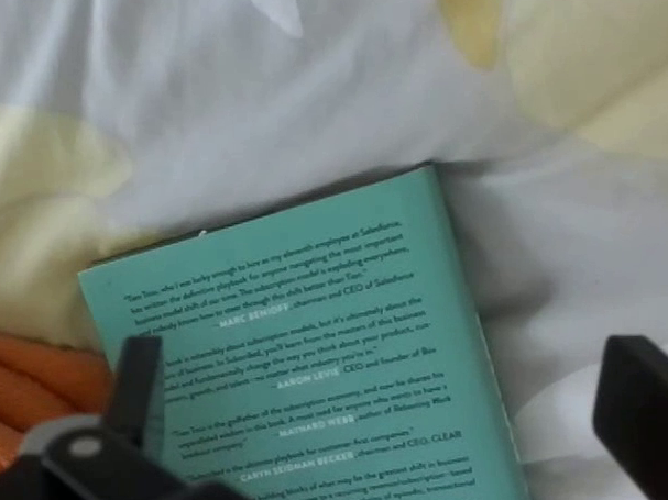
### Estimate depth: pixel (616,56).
30.7 centimeters.

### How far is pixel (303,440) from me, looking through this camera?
35.8 centimeters.

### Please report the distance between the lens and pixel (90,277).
35.2 centimeters.

